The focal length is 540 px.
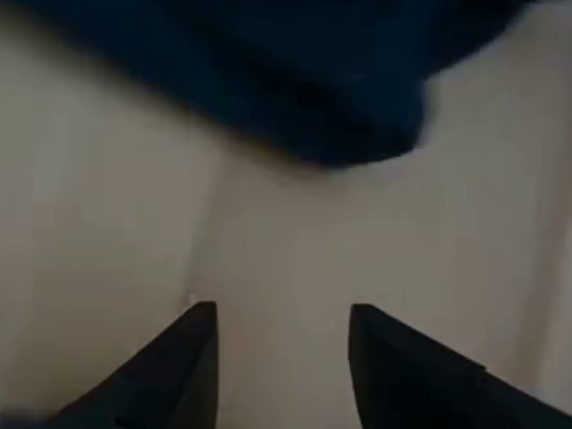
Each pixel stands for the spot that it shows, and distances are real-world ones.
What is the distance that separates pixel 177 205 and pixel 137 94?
0.120 ft

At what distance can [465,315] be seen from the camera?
0.195 metres

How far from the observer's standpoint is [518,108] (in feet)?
0.703

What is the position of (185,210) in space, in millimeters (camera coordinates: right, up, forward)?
(-32, 1, 166)

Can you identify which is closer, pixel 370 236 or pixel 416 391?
pixel 416 391

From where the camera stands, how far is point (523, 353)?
20.1 cm

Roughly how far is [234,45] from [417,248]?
9.3cm

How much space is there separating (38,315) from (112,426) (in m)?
0.104

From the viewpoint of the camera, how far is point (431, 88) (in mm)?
202

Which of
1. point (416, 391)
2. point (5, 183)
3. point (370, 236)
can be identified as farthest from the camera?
point (370, 236)

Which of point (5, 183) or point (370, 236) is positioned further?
point (370, 236)

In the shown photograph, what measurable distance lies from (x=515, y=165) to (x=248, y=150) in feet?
0.346

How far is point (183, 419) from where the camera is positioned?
68 millimetres

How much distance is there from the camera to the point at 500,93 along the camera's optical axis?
212 mm

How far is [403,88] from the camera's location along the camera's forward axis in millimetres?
192

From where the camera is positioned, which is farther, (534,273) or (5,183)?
(534,273)

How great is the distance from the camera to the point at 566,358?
0.680 ft

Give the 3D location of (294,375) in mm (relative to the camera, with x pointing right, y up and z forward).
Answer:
(2, -52, 170)

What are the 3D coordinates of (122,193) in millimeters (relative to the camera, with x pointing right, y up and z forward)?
(-50, 6, 160)

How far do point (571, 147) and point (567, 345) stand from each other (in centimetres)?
7.7

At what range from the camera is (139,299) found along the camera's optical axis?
157 millimetres

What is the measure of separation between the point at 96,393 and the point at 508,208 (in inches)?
7.05

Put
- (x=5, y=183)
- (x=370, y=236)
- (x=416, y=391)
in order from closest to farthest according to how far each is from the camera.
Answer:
(x=416, y=391) < (x=5, y=183) < (x=370, y=236)
